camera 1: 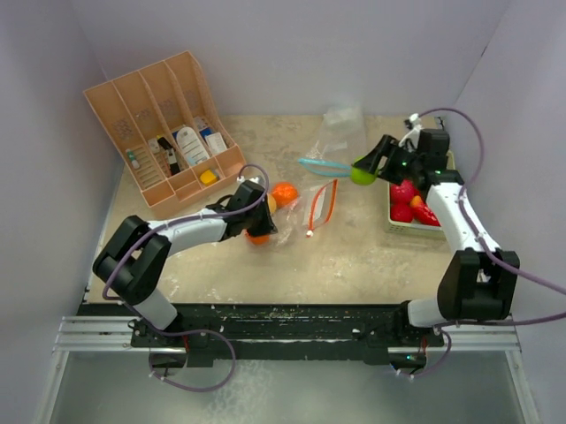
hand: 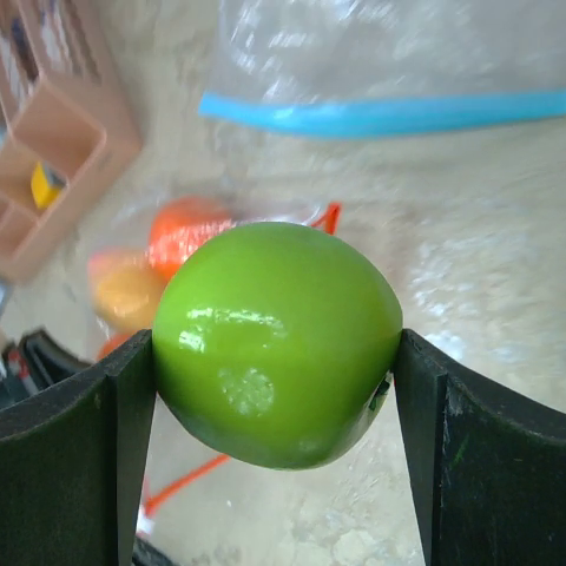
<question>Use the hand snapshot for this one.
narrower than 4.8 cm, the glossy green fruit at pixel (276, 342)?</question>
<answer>Nope.</answer>
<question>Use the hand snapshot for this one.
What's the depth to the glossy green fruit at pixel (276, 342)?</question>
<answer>11.4 cm.</answer>
